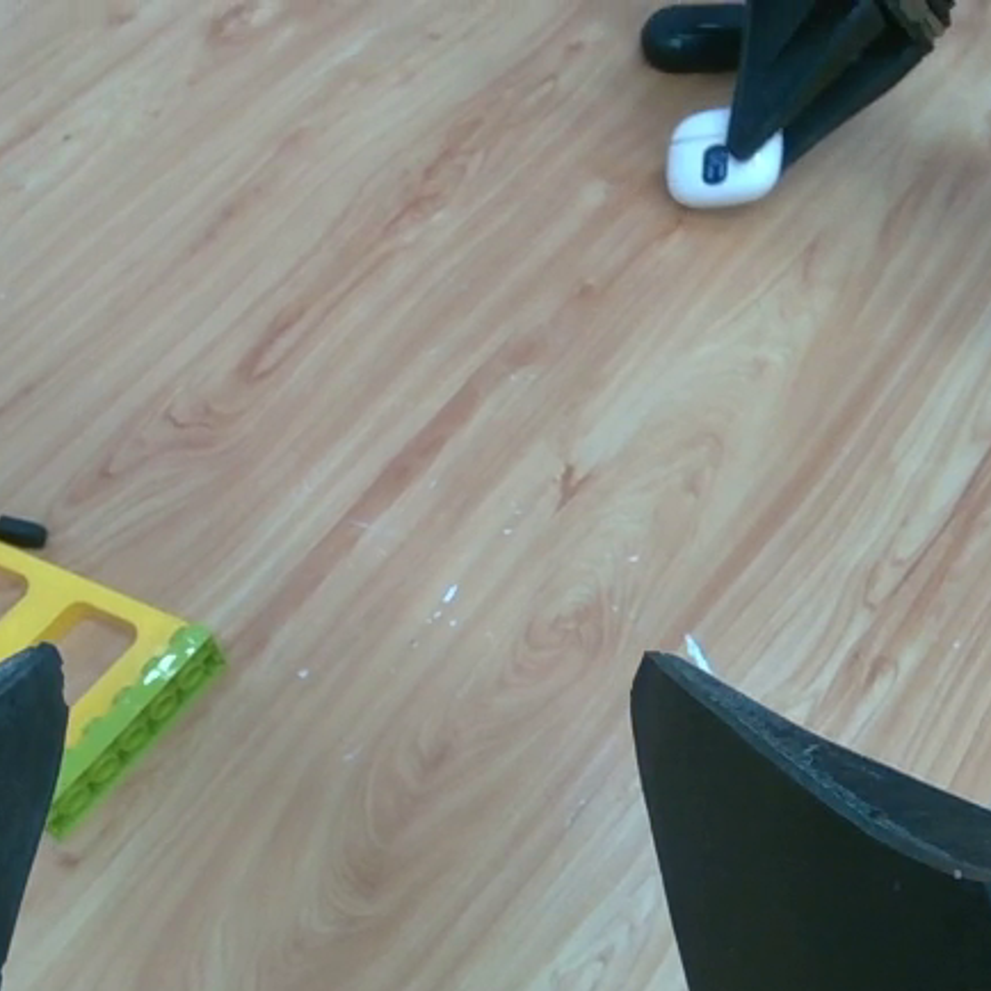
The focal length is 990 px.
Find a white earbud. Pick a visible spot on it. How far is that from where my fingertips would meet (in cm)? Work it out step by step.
Where the fingertips would meet: pixel (348, 673), depth: about 14.9 cm
White earbud: pixel (720, 181), depth: about 47.9 cm
Forward = object depth - fingertip depth = 47.9 - 14.9 = 33.0 cm
Right of the fingertips: about 17.8 cm
Down from the fingertips: about -20.1 cm
Total distance = sqrt(forward^2 + right^2 + down^2) = sqrt(33.0^2 + 17.8^2 + (-20.1)^2) = 42.5 cm
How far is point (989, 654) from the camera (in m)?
0.387
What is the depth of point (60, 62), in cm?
59.6
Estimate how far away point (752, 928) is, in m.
0.105
